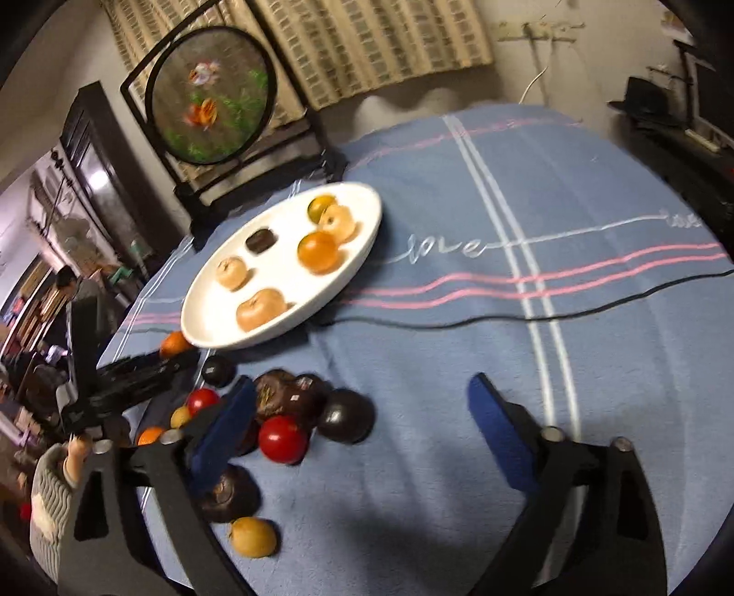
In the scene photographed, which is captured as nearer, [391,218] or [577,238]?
[577,238]

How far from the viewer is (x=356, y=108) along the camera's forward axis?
888 millimetres

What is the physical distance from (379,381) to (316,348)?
0.061 metres

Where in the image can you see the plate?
(363, 256)

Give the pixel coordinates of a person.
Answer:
(55, 462)

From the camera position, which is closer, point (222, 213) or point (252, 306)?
point (252, 306)

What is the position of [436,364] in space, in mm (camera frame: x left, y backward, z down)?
(-41, -155, 37)

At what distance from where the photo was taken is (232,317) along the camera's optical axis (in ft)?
0.904

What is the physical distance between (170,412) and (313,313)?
0.186 meters

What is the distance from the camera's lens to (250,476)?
14.7 centimetres

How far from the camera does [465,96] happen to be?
775 millimetres

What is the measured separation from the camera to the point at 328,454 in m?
0.143

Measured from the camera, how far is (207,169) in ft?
3.544

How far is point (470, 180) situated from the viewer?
0.266 metres

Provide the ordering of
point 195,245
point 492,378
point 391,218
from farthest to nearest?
point 195,245 > point 391,218 > point 492,378

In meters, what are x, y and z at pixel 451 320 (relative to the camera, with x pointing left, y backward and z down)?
(-0.054, -0.169, 0.013)

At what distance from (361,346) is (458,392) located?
7.4 centimetres

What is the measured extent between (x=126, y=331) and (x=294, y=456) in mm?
478

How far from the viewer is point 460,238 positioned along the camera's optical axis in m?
0.211
